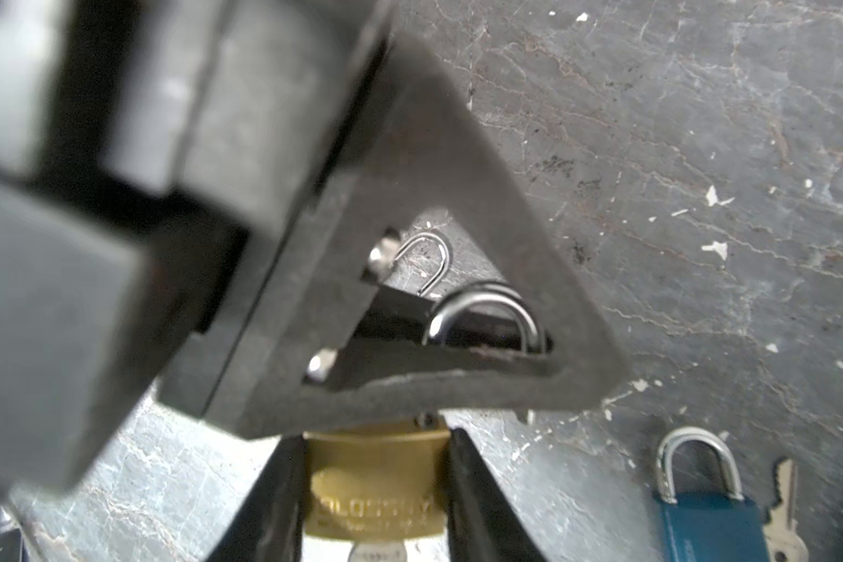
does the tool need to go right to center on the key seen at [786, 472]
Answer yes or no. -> yes
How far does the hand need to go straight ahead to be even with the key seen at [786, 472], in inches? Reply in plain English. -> Projected onto the approach axis, the distance from the fingertips to the key seen at [786, 472] comes to 1.5 inches.
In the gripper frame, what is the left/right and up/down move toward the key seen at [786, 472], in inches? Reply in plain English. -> To center the key seen at [786, 472] on the tool axis, the gripper moves 7.2 inches right and 2.9 inches down.
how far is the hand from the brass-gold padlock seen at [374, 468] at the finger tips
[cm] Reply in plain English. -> Distance from the claw tips to the brass-gold padlock seen at [374, 468] is estimated at 1.0 centimetres.
